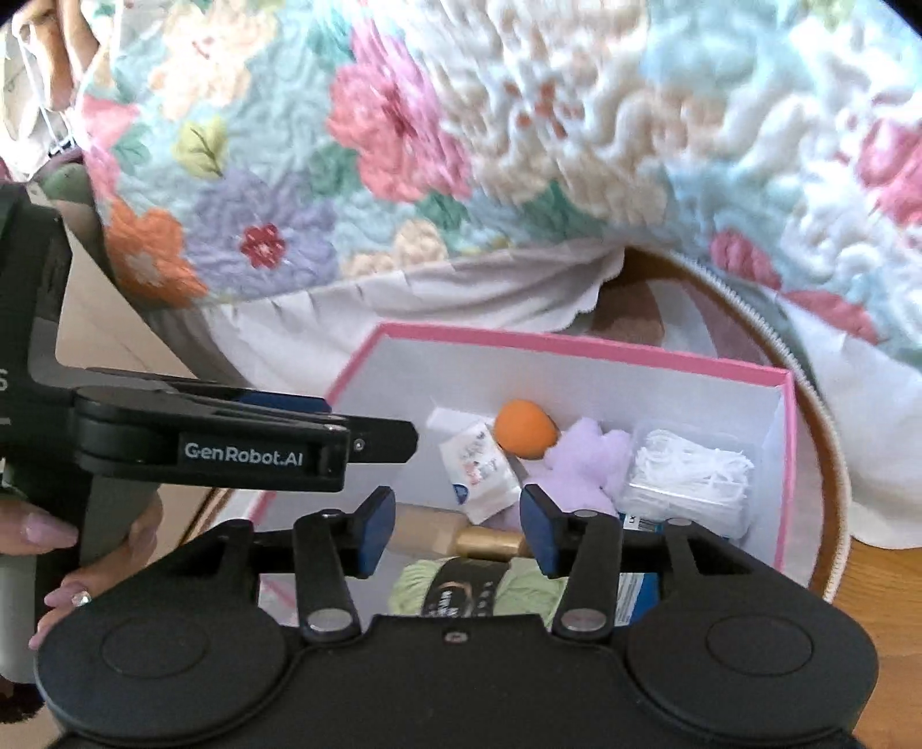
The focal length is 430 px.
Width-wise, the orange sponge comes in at 2 inches.
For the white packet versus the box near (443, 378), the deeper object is the box.
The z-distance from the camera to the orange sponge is 12 inches.
